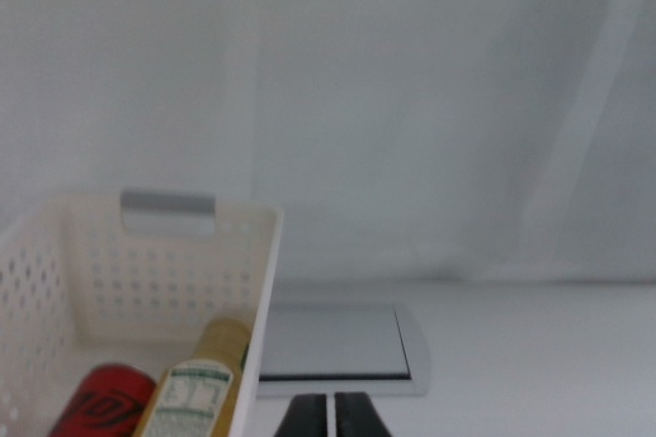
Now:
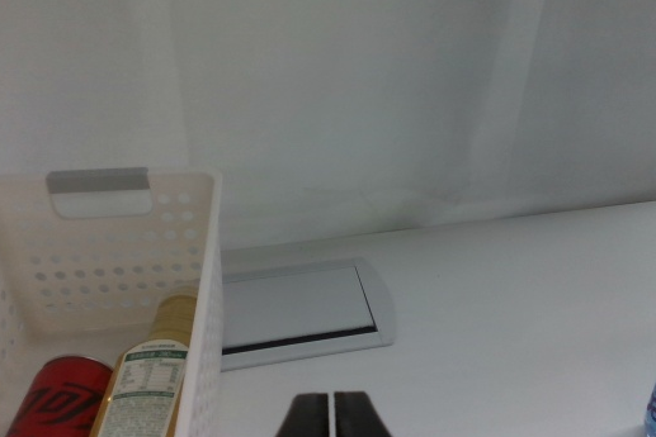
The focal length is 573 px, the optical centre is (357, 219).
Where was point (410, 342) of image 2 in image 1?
[443, 396]
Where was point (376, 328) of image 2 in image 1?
[410, 377]
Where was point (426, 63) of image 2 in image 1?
[489, 125]
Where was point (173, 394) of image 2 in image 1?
[212, 415]
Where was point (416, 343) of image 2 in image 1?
[449, 398]
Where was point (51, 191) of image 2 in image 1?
[122, 206]
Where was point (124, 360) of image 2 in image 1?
[170, 375]
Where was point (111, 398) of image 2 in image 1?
[153, 411]
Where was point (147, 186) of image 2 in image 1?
[213, 213]
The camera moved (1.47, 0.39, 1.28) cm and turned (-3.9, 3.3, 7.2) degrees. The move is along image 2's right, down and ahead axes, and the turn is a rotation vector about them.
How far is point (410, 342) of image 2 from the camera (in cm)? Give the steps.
Same point in image 1: (443, 396)
Lens distortion: small
Without the rotation = (443, 396) rotated by (3.9, -3.3, -7.2) degrees = (427, 343)
Disparity in x = 427 - 410 = 17 px
Pixels from centre = 427 - 357 = 70 px
Depth = (focal length * move right - pixels from centre * move ahead) / disparity = (573 * 1.47 - 70 * 1.28) / 17 = (842.31 - 89.6) / 17 = 752.71 / 17 = 44.3 cm
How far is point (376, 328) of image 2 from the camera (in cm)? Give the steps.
Same point in image 1: (410, 377)
Lens distortion: small
Without the rotation = (410, 377) rotated by (3.9, -3.3, -7.2) degrees = (393, 330)
Disparity in x = 393 - 376 = 17 px
Pixels from centre = 393 - 357 = 36 px
Depth = (focal length * move right - pixels from centre * move ahead) / disparity = (573 * 1.47 - 36 * 1.28) / 17 = (842.31 - 46.08) / 17 = 796.23 / 17 = 46.8 cm
